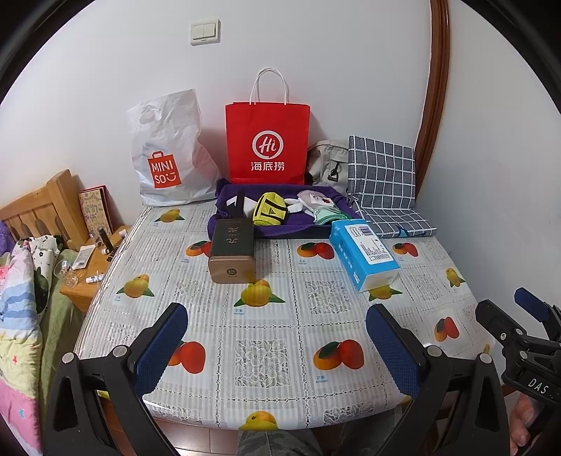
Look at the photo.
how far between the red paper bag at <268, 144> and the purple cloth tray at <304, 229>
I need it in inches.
Roughly 10.7 in
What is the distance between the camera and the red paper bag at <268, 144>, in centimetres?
Roughly 55.3 cm
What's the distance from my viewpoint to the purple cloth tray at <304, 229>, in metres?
Roughly 0.467 m
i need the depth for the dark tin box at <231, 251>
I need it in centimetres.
Roughly 36.9 cm
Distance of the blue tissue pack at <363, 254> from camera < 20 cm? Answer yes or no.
No
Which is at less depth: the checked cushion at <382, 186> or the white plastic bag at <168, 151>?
The white plastic bag
